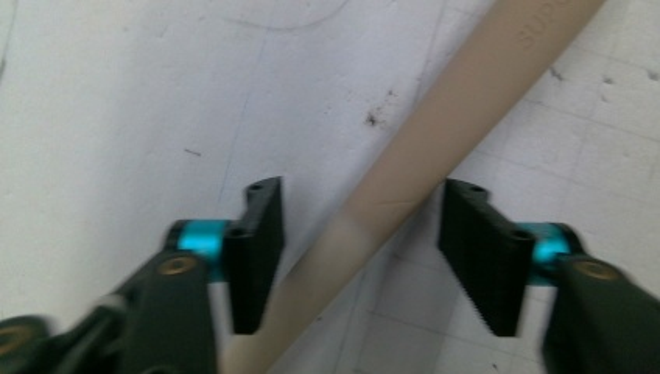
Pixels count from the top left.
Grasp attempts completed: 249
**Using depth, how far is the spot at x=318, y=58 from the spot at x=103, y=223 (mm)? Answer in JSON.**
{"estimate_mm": 83}

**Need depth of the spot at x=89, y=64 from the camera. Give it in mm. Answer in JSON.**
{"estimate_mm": 102}

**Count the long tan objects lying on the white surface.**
Just one.

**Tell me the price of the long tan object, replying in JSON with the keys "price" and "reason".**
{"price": null, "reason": "The price can't be told from the photo."}

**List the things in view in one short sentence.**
A long tan strip or rod lies on a marked white surface, between two black gripper fingers with blue parts.

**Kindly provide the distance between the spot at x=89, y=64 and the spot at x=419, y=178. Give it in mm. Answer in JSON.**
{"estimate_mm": 104}

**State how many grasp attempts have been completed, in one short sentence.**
249 grasp attempts have been completed.

